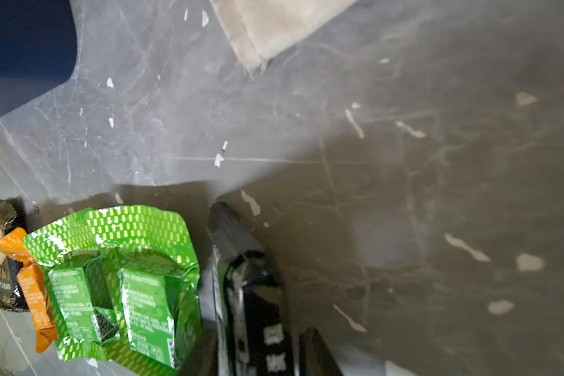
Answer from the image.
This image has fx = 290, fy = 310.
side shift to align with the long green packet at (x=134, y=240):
left by 0.058m
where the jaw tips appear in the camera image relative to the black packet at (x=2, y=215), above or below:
below
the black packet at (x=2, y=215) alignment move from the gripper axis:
left by 0.197m, then down by 0.037m
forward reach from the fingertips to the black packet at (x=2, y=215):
0.126m
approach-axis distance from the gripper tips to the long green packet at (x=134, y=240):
0.049m
